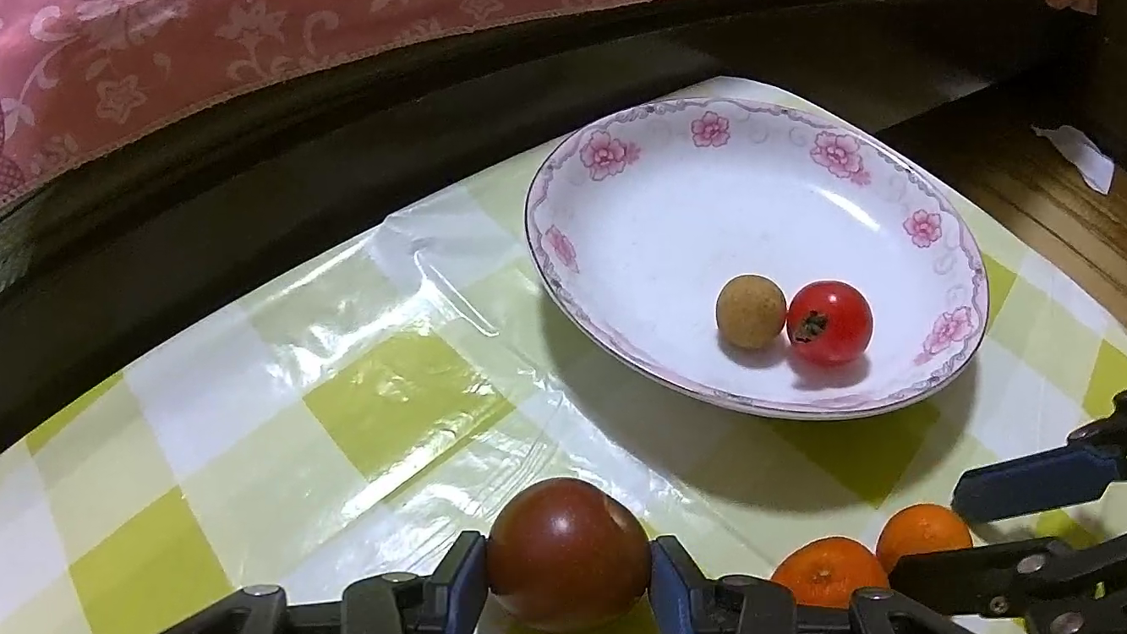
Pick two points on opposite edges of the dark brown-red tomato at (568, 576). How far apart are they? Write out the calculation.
True size ≈ 3.7 cm
Edges: (568, 478), (568, 633)
Apparent size = 633 - 478 = 155 px
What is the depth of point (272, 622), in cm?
8.3
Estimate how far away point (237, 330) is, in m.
0.223
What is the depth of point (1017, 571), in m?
0.112
